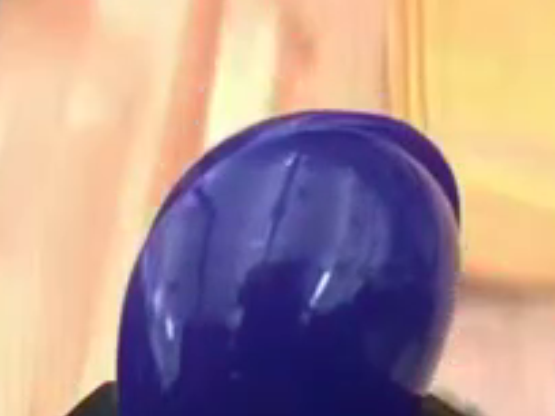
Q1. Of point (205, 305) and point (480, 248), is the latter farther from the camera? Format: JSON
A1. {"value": true}

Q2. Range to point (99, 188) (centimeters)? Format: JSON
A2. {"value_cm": 47.4}

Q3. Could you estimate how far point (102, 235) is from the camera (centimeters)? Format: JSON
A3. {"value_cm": 45.6}

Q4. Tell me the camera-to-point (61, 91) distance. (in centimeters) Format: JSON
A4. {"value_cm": 52.6}

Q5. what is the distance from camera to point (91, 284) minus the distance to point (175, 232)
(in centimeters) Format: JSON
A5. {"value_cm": 36.2}

